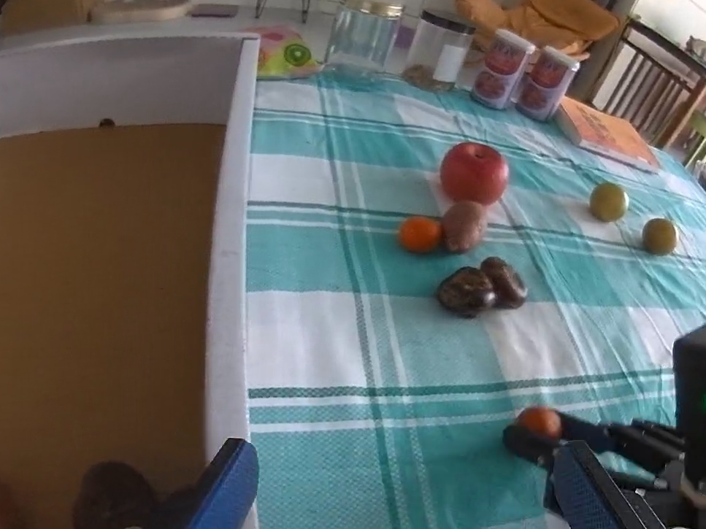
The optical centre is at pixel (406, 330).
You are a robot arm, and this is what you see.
<question>What are the coordinates, in cm, of the red apple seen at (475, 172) in a camera-centered frame with axes x right, y up, z forward?</question>
<answer>(6.7, 14.2, 39.9)</answer>
<question>where is the book relative to the camera? answer as x, y, z in cm, using x right, y up, z forward.</question>
<answer>(32.0, 32.9, 66.2)</answer>
